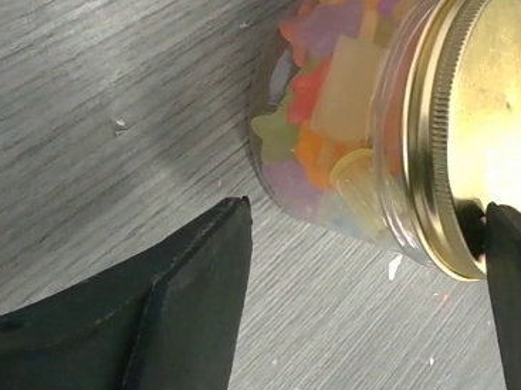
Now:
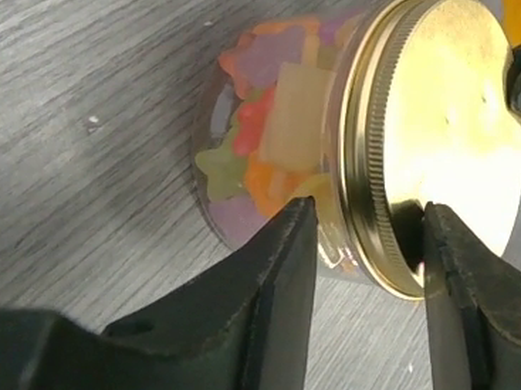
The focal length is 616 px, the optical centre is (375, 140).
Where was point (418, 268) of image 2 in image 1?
moved
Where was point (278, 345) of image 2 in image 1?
on the gripper
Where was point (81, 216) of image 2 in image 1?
[104, 214]
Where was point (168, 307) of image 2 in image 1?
on the gripper
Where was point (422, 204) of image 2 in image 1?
moved
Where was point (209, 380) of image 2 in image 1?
on the gripper
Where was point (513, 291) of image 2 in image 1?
on the gripper
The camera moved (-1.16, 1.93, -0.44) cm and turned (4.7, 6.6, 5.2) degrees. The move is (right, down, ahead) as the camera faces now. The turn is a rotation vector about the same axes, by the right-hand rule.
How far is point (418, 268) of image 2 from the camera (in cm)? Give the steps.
Same point in image 1: it moved, so can't triangulate
Depth ≈ 14.2 cm
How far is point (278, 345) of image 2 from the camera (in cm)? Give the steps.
Same point in image 1: it moves with the camera, so can't triangulate
Depth ≈ 8.8 cm
